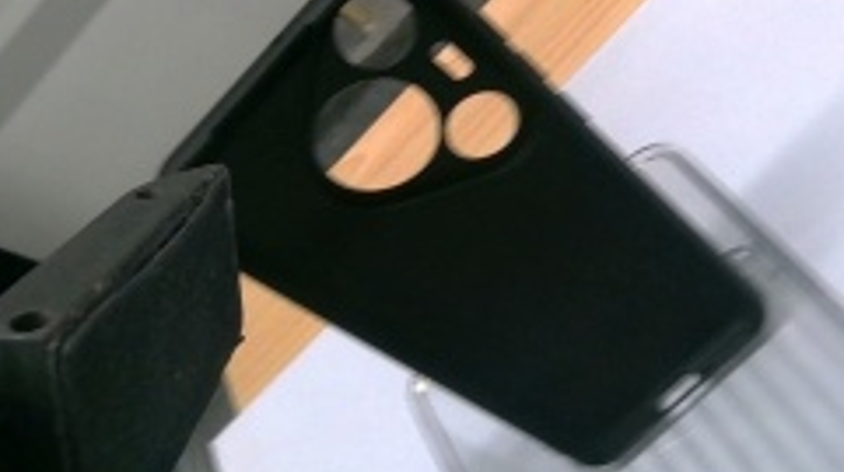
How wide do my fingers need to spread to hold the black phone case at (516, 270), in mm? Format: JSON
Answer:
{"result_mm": 78}
